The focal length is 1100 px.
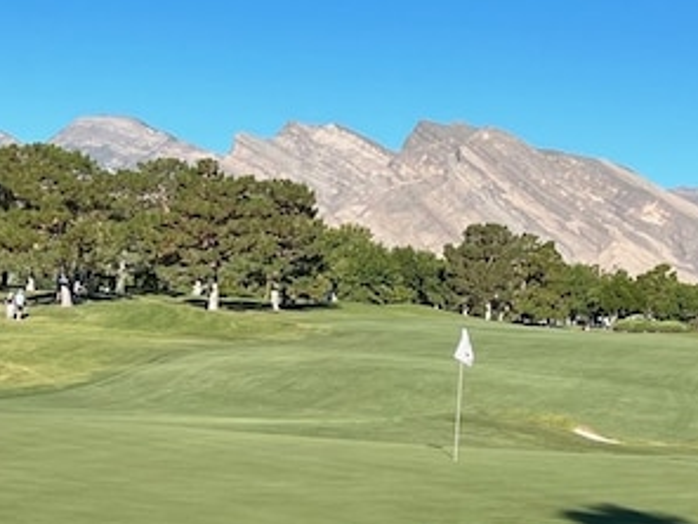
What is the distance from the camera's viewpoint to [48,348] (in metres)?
74.0

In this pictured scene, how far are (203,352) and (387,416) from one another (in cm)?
2482

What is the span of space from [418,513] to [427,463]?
747 centimetres

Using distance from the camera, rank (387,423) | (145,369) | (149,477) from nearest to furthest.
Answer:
(149,477), (387,423), (145,369)

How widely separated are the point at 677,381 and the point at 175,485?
5429cm

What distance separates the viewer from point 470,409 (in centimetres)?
5527

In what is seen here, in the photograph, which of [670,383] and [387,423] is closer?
[387,423]

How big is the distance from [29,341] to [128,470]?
52.3m

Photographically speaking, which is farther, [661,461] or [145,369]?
[145,369]

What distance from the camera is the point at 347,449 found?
3372cm

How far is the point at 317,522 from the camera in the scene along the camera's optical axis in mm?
22295

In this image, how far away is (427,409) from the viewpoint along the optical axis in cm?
5538

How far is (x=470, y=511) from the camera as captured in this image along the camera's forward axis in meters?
24.7

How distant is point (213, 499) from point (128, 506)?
78.7 inches

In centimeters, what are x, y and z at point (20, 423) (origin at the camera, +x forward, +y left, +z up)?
(3509, 1055, -520)

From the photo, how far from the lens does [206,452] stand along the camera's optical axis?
30561 millimetres

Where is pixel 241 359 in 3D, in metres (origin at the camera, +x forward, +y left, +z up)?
(68.09, 6.66, -6.10)

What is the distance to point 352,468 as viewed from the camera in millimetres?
29394

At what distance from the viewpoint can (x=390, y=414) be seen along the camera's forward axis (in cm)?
5441

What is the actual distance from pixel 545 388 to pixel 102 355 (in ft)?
95.2

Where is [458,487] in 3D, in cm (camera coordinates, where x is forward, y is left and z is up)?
(2743, -274, -565)

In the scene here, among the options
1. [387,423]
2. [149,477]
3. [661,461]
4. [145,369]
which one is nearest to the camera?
[149,477]

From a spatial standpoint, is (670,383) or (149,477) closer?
(149,477)
